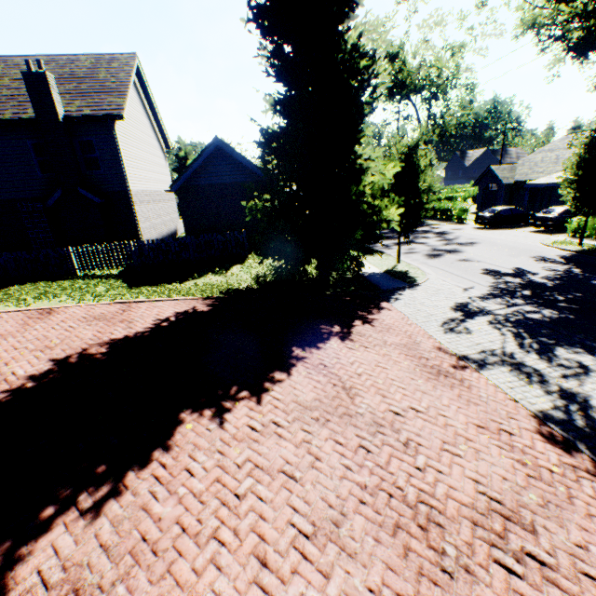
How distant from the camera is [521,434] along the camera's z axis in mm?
5203

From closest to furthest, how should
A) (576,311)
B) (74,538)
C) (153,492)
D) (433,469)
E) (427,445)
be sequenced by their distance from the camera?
(74,538), (153,492), (433,469), (427,445), (576,311)

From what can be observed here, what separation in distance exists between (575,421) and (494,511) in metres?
2.97

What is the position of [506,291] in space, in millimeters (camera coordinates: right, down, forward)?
(8070, -235, 11555)

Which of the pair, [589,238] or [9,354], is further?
[589,238]

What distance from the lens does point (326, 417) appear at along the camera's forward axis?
213 inches

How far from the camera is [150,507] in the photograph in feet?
12.2

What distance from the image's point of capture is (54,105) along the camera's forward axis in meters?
13.8

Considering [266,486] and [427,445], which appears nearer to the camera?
[266,486]

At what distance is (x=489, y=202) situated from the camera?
123 feet

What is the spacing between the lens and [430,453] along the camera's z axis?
473 centimetres

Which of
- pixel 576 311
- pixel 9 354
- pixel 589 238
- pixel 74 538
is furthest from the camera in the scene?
pixel 589 238

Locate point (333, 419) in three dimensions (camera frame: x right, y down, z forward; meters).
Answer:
(0.65, 2.19, 5.36)

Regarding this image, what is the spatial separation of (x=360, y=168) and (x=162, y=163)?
1826cm

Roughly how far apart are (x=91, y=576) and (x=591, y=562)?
544 cm

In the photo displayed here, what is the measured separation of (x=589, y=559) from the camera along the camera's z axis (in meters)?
3.40

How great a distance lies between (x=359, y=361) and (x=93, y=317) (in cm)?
831

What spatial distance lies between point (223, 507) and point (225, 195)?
15.8m

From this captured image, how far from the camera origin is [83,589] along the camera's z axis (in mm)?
2949

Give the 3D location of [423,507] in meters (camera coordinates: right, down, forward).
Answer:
(1.63, 2.74, 3.88)

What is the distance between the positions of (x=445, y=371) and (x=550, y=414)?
1972 mm

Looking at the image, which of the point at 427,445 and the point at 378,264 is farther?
the point at 378,264

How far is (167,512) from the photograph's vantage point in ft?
12.1
